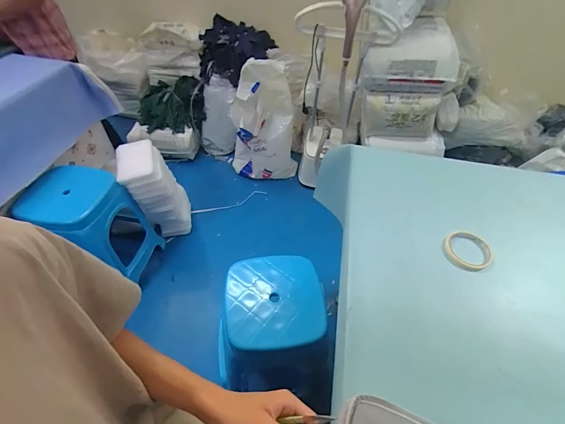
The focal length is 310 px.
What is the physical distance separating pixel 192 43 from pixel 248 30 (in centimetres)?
41.7

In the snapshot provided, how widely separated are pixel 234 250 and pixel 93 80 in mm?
930

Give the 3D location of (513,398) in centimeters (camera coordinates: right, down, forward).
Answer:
(35.0, 28.3, 46.3)

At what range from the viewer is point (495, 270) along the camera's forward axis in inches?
23.43

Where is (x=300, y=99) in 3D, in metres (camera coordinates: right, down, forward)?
(0.104, -0.654, 1.777)

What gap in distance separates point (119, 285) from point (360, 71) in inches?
55.22

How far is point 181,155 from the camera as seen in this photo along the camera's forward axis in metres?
1.923

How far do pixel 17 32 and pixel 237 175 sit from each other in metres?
1.128

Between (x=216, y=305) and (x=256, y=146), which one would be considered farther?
(x=256, y=146)

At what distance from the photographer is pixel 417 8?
1.252 meters

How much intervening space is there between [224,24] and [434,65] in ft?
3.760

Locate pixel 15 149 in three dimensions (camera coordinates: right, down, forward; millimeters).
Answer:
(-881, -205, 1010)

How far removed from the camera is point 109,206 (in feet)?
3.808

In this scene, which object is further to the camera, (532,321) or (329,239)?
(329,239)

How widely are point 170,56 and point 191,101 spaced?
318 millimetres

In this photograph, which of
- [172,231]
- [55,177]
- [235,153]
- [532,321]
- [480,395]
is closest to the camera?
[480,395]

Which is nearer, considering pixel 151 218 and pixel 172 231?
pixel 151 218

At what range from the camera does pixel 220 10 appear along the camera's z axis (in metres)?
1.662

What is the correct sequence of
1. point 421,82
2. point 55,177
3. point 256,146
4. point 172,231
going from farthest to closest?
point 256,146 → point 172,231 → point 421,82 → point 55,177

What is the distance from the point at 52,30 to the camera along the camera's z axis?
3.934ft

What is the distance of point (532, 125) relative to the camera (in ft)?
5.705

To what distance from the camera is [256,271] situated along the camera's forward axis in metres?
0.908

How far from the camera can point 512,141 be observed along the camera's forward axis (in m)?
1.613
